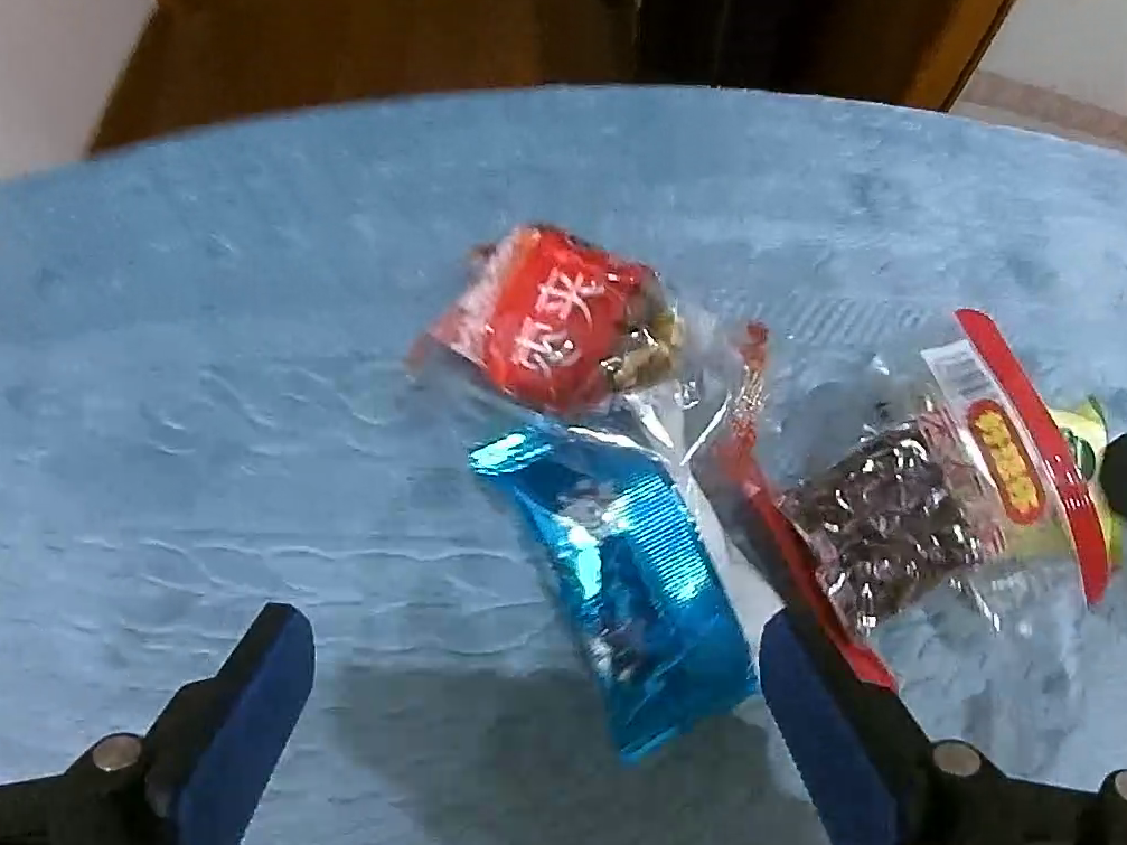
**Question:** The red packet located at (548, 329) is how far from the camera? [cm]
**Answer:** 13.6

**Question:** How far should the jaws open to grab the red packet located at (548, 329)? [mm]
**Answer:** 46

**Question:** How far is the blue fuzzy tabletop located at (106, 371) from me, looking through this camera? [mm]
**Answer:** 172

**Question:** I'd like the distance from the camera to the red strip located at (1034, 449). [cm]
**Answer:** 13.2

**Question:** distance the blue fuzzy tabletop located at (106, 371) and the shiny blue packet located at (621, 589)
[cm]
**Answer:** 15.3

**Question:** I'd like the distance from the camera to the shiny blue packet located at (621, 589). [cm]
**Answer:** 13.4

